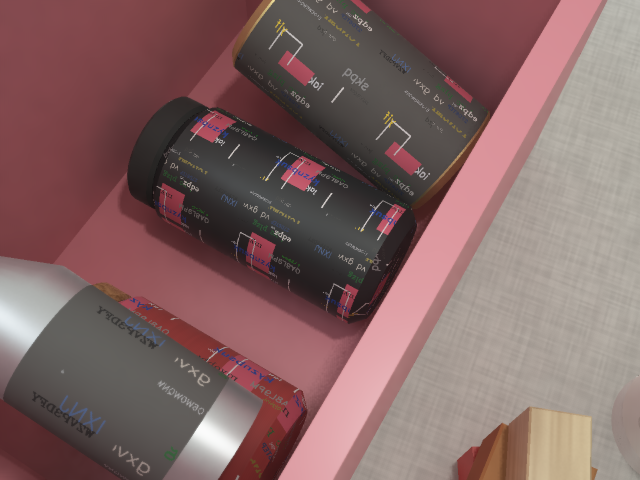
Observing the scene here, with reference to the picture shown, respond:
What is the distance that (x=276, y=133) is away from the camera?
44.0 cm

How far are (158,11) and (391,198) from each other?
146mm

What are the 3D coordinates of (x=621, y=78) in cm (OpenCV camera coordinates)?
(18.1, -9.7, 46.3)

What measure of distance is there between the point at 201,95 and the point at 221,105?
0.014 meters

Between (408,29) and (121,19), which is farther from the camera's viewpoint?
(408,29)

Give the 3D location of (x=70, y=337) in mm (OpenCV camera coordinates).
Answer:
(-83, 32, 256)

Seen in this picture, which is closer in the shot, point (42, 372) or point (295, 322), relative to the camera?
point (42, 372)

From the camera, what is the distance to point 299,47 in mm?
361

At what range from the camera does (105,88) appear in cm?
36.9

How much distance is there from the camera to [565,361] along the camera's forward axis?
0.389m

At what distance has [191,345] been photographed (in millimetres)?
328

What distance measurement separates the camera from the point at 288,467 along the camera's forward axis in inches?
7.91

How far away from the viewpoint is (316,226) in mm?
347

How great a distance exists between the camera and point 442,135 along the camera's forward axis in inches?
14.34

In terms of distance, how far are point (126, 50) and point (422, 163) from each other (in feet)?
0.496

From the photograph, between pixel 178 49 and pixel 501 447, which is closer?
pixel 501 447

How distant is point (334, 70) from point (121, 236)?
14.6 centimetres
